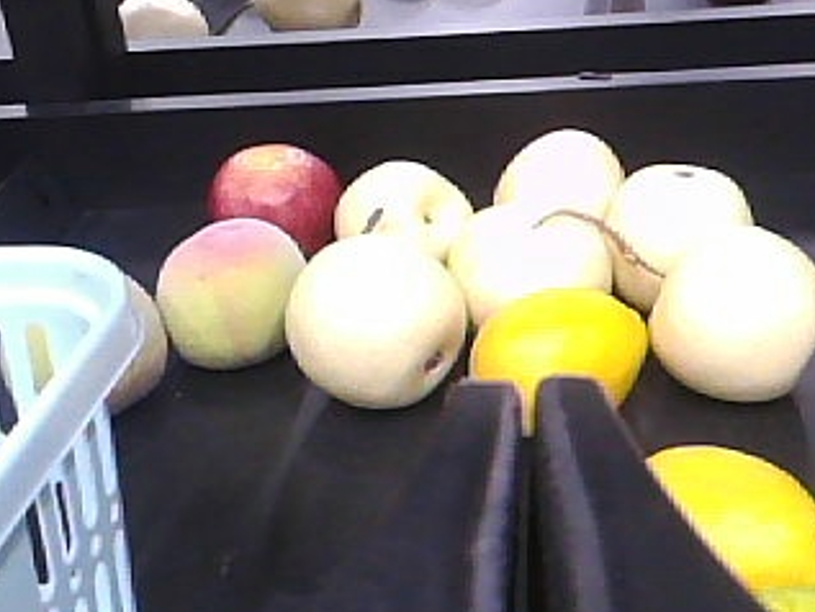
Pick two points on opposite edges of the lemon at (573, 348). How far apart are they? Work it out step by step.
Actual size: about 8.2 cm
Endpoints: (471, 376), (642, 330)
Size in pixels = sqrt((642 - 471)^2 + (376 - 330)^2) = 177 px
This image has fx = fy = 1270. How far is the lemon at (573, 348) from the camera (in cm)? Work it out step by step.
Depth = focal length * actual size / size in pixels = 1270 * 8.2 / 177 = 58.8 cm
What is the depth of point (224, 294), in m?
0.63
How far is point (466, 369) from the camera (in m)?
0.63
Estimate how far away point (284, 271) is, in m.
0.65
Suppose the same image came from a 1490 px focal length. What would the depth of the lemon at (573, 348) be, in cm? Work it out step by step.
Depth = focal length * actual size / size in pixels = 1490 * 8.2 / 177 = 69.0 cm
